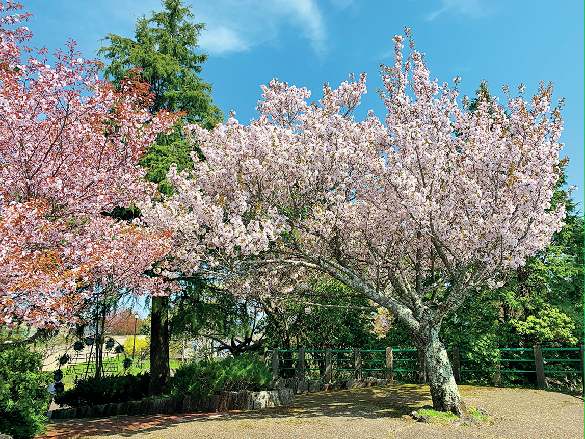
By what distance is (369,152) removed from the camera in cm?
843

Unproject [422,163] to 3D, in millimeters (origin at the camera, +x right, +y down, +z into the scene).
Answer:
(2763, -1179, 8195)

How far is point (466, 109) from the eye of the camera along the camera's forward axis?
1104 cm

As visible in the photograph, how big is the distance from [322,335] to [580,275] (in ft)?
31.2

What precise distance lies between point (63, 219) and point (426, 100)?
8.35 m

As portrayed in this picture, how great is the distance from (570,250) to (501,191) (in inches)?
347

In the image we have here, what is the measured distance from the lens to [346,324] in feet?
51.3

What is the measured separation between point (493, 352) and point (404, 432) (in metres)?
7.19

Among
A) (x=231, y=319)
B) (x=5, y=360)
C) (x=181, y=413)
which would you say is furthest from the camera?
(x=231, y=319)

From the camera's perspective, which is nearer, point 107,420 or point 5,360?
point 5,360

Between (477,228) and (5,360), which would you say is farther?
(477,228)

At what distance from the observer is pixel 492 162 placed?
25.7 feet

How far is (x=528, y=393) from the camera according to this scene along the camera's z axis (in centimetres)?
987

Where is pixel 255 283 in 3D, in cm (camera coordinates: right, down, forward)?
(-96, 164, 987)

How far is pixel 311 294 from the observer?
410 inches

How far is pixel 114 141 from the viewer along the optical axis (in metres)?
8.64

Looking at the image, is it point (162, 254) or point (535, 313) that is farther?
point (535, 313)

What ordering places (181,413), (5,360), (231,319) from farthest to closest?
(231,319) > (181,413) > (5,360)

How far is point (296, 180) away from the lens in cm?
856

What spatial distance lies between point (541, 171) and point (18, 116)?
31.7 feet

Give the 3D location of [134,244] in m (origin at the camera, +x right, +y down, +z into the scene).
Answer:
(-3.32, 0.52, 8.11)

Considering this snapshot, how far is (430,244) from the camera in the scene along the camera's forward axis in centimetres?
943

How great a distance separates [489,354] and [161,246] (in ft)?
33.9
